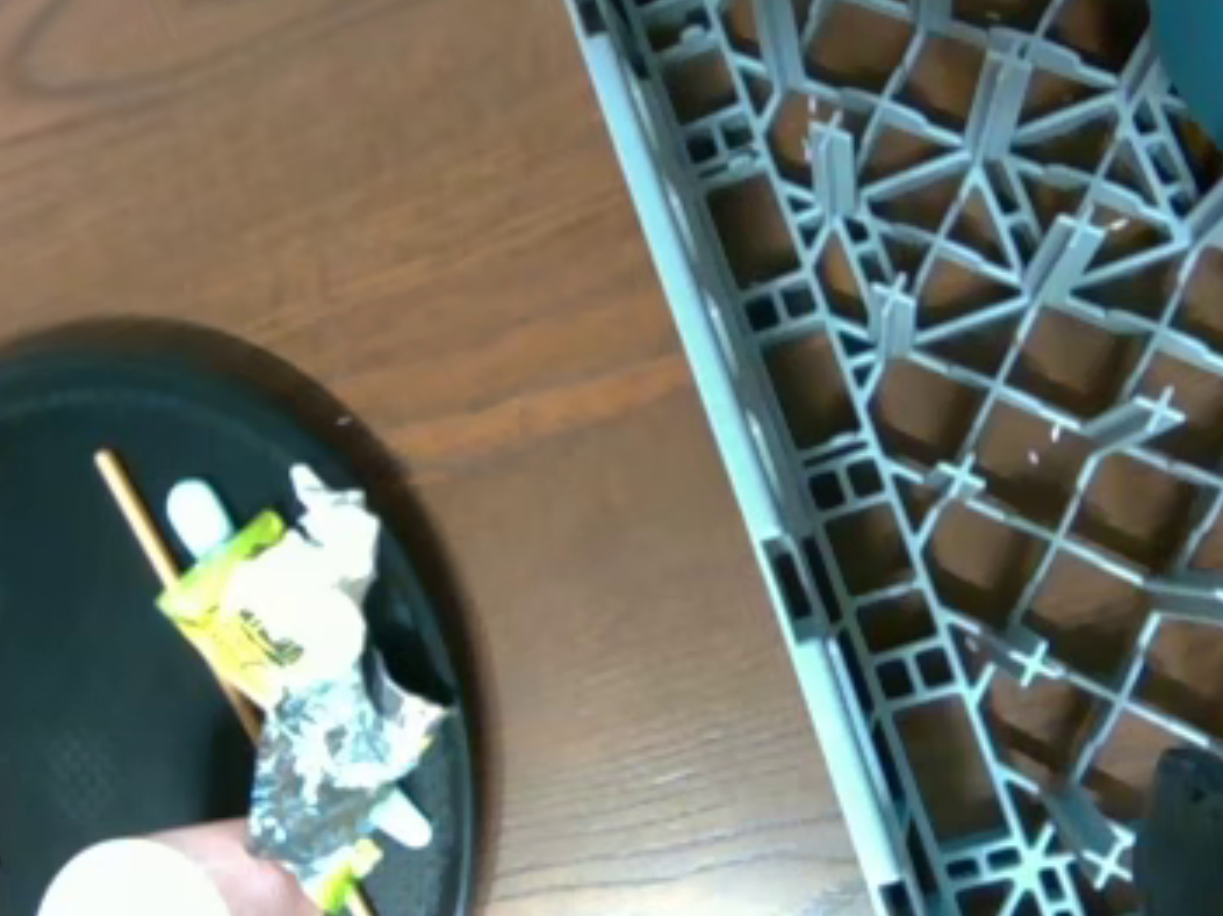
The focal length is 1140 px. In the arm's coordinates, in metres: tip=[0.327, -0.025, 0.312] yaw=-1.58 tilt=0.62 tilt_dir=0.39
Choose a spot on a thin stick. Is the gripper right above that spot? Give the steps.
Thin stick: pixel (106, 458)
Where the gripper would land: (788, 672)
Gap right in the image ≈ -0.289 m
Gap up in the image ≈ 0.076 m
Image right, in the arm's axes = (cos(yaw), sin(yaw)) = (cos(-1.58), sin(-1.58)) = (-0.009, -1.000)
Image up, in the arm's axes = (-sin(yaw), cos(yaw)) = (1.000, -0.009)
Move = gap right × image right + gap up × image up = -0.289 × (-0.009, -1.000) + 0.076 × (1.000, -0.009) = (0.079, 0.288) m
Target = tip + move = (0.327, -0.025) + (0.079, 0.288) = (0.406, 0.263) m
Length of the move = √(0.079² + 0.288²) = 0.299 m
Lined up (within 0.02 m)? 0.299 ≥ 0.02, so no
